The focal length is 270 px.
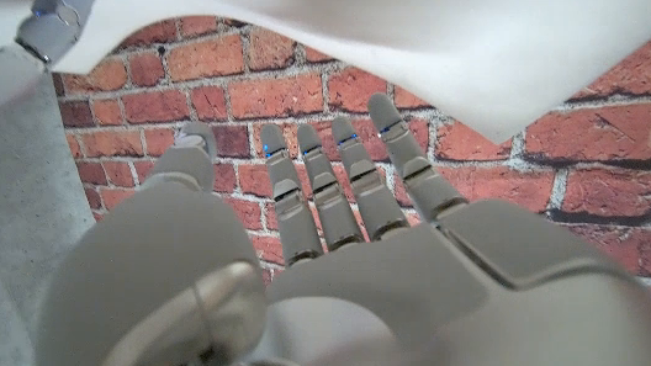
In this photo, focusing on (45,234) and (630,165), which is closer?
(630,165)

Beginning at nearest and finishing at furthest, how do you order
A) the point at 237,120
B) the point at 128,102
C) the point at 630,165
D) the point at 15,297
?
1. the point at 630,165
2. the point at 237,120
3. the point at 128,102
4. the point at 15,297

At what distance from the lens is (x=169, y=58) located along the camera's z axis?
495 millimetres

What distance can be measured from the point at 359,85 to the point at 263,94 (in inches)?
6.42

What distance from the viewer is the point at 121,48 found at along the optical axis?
519mm

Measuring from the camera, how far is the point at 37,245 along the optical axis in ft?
2.174

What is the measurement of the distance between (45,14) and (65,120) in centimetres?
58.2

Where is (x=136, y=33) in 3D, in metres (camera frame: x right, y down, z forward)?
(-0.367, -0.266, 0.499)

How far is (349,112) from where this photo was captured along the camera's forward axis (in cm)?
41.8

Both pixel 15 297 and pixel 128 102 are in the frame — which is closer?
pixel 128 102

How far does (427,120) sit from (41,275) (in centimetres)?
97.9

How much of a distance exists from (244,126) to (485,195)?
0.391 meters

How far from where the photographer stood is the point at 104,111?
581 mm

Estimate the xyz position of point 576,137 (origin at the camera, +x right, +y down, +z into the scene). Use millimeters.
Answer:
(297, -51, 349)

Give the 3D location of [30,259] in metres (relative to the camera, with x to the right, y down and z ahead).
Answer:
(-0.755, 0.179, 0.650)

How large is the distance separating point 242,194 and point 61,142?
1.966ft

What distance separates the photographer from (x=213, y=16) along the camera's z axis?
44.0 centimetres

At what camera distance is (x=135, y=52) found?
514 millimetres

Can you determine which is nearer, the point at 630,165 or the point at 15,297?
the point at 630,165

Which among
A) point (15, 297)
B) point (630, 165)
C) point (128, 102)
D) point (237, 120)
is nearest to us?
point (630, 165)

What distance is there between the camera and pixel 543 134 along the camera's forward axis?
35.7 centimetres

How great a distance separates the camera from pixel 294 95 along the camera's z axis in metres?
0.438

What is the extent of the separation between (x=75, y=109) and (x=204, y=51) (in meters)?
0.404
